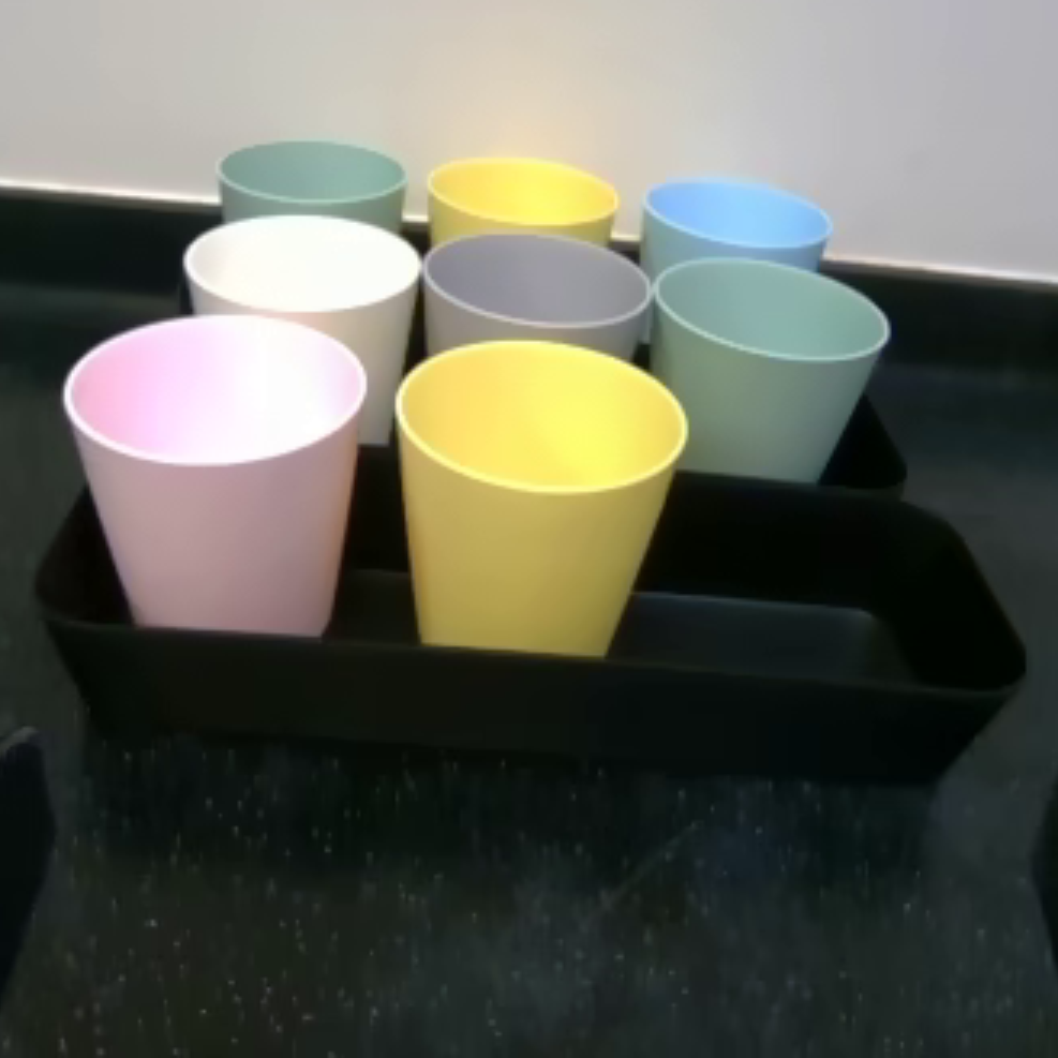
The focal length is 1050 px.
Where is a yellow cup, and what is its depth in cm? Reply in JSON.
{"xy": [545, 429], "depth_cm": 30.4}
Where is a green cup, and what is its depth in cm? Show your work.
Position in the image: (763, 410)
Edge pixels: (655, 358), (867, 380)
Size in pixels = √((867 - 655)² + (380 - 358)²) = 213 px
True size ≈ 6.5 cm
Depth = focal length · true size / size in pixels = 1050 · 6.5 / 213 = 32.0 cm
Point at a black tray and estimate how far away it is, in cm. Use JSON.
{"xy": [821, 574], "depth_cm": 33.4}
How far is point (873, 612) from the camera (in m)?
0.338
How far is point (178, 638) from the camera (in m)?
0.254
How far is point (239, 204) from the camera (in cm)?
39.1
